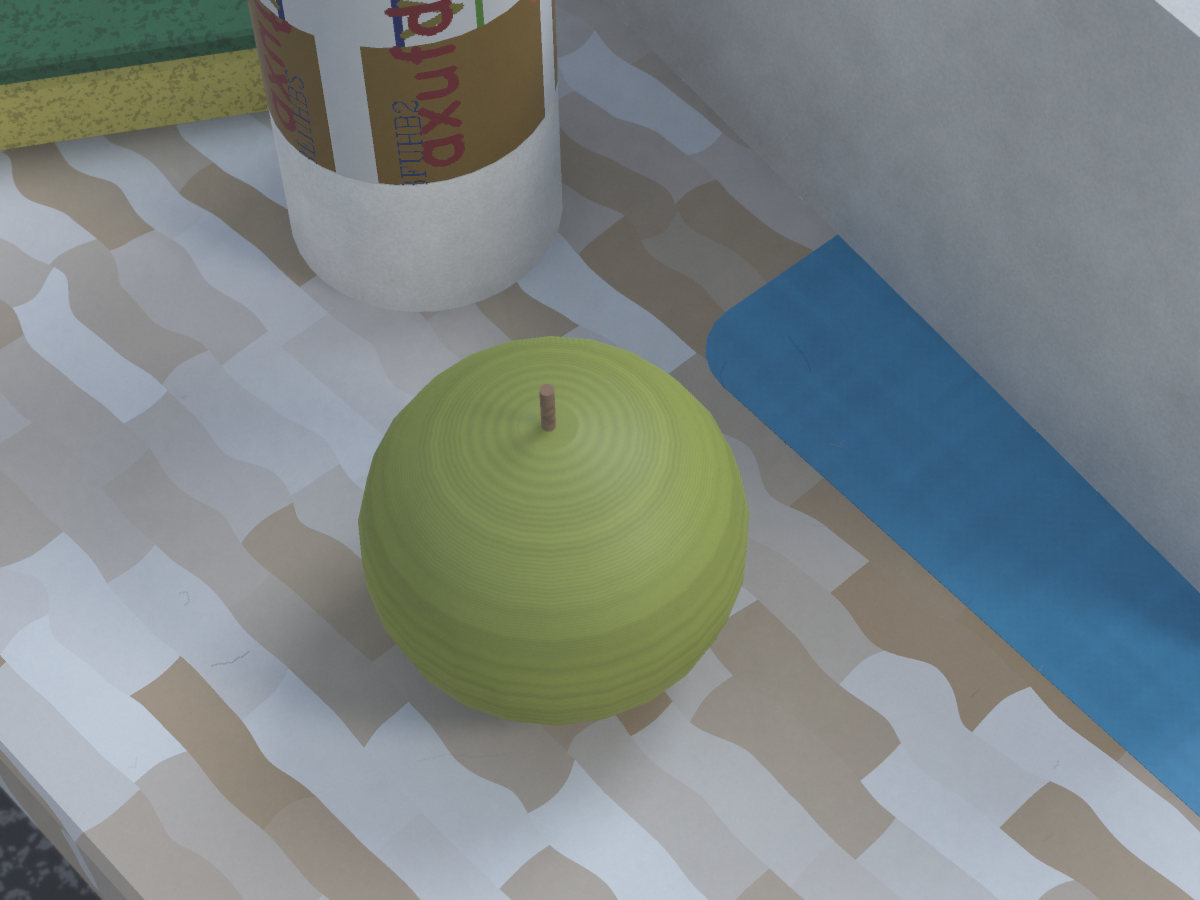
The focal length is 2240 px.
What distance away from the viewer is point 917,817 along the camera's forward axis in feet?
1.337

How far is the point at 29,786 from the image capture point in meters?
0.415

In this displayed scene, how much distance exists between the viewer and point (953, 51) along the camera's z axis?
16.29 inches

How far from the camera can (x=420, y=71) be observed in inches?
16.49

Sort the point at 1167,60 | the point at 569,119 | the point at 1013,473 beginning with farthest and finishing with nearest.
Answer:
the point at 569,119, the point at 1013,473, the point at 1167,60

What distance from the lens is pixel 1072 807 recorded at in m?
0.408

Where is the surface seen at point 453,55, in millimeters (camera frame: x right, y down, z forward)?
(-27, -73, 418)

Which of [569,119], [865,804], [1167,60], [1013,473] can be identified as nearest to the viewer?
[1167,60]

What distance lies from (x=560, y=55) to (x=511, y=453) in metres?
0.170

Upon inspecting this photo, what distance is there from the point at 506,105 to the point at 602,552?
0.353 feet

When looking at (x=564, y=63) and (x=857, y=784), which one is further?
(x=564, y=63)

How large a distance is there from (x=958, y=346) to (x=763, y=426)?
4.5 centimetres

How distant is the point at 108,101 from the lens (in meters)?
0.497

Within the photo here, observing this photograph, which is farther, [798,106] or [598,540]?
[798,106]

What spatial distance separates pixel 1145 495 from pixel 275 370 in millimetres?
178

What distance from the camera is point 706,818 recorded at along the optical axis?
408 millimetres

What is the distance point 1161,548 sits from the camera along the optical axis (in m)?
0.438

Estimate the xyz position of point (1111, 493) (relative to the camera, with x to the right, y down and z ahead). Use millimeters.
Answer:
(101, 9, 444)

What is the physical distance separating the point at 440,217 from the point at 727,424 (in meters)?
0.072

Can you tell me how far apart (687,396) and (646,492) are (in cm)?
2.7

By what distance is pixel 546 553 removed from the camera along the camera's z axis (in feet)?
1.219

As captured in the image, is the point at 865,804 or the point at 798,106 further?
the point at 798,106

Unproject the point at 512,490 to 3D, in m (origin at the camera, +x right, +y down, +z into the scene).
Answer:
(-0.015, 0.007, 0.374)
